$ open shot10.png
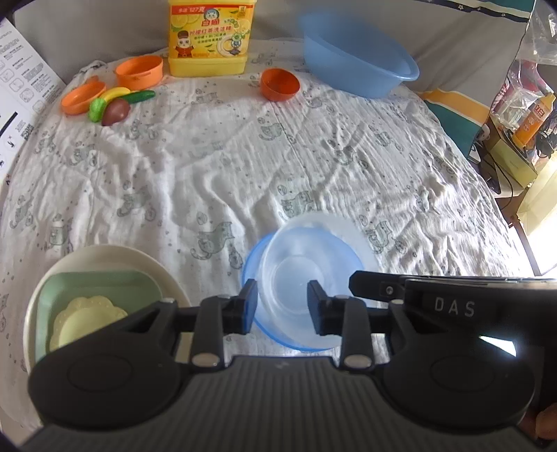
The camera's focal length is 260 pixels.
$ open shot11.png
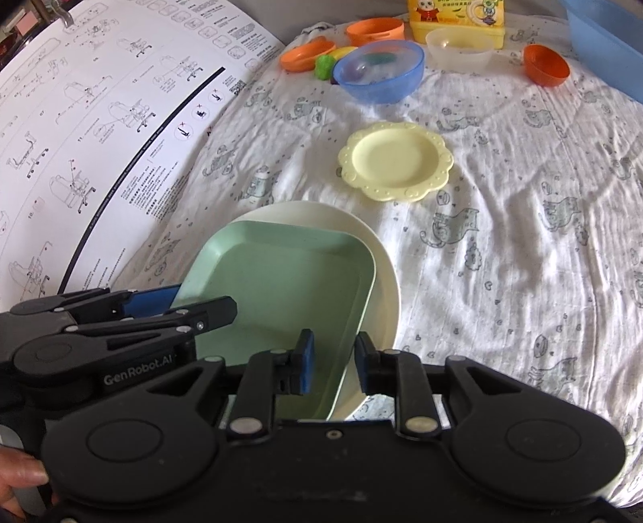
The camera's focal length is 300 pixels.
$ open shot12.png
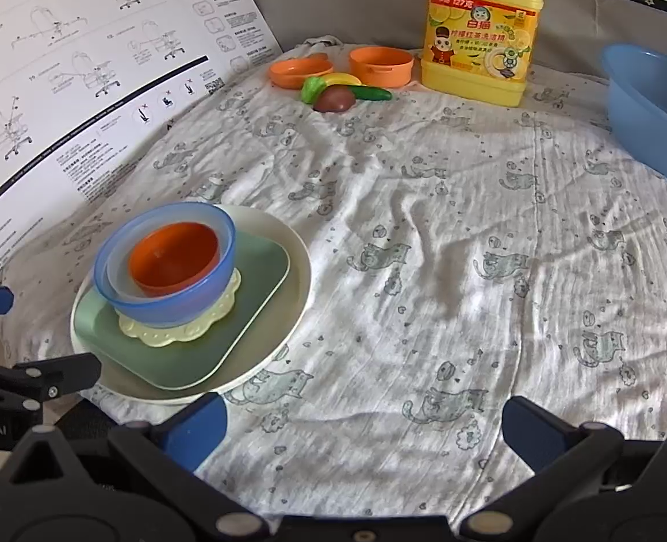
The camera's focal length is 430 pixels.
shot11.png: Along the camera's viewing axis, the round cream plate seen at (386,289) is 18 centimetres out.
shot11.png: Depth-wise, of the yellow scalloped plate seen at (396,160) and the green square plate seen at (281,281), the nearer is the green square plate.
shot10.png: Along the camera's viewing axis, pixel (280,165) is 32 centimetres out.
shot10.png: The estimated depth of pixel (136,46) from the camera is 43 centimetres.
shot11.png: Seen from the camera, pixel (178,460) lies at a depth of 4 centimetres.
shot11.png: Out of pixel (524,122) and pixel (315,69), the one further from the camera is pixel (315,69).
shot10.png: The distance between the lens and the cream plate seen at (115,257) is 20 centimetres.
